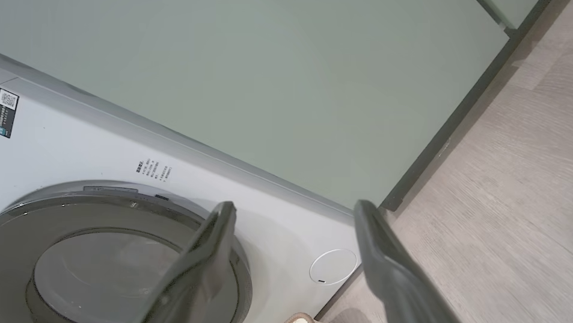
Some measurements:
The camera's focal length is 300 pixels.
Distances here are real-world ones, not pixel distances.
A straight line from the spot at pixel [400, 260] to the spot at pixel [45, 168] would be 550 mm long.
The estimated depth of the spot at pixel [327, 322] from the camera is 737 mm.
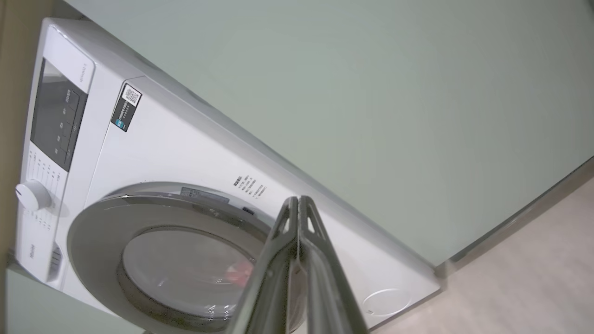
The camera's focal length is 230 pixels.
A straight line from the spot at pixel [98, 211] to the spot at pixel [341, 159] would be 409 mm long.
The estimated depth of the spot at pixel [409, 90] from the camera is 321 mm.
